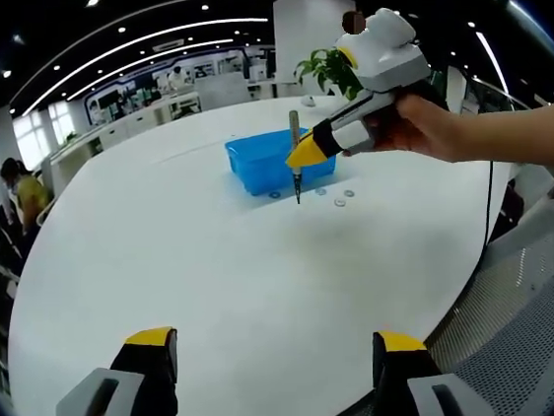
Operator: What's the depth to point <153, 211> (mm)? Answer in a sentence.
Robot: Point <153, 211> sits 300mm from the camera.
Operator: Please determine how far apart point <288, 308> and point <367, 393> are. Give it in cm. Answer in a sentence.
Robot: From point <288, 308> to point <367, 393> it is 10.7cm.
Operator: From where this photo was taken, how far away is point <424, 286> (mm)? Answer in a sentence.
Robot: Point <424, 286> appears at a camera distance of 171mm.
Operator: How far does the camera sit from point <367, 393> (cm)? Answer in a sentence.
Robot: The depth of point <367, 393> is 10.1cm.
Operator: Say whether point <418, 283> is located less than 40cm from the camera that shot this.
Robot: yes
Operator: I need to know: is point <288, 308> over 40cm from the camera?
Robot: no
